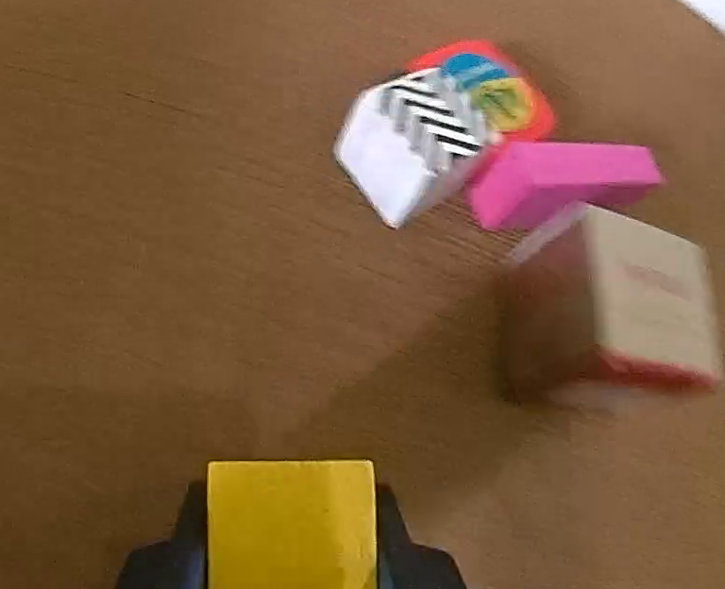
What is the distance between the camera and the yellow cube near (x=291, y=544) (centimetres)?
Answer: 9.6 centimetres or so.
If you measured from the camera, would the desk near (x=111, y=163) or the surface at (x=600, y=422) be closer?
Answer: Pretty sure it's the desk near (x=111, y=163).
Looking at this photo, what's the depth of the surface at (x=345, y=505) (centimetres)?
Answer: Roughly 10.0 centimetres.
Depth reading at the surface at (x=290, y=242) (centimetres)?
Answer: Close to 16.1 centimetres.
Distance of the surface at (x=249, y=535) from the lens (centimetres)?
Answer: Maybe 9.6 centimetres.
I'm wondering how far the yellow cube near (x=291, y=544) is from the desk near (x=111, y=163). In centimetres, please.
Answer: Just about 11.6 centimetres.
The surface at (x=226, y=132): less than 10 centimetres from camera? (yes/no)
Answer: No.
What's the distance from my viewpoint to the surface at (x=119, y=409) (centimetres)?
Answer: Somewhere near 13.3 centimetres.
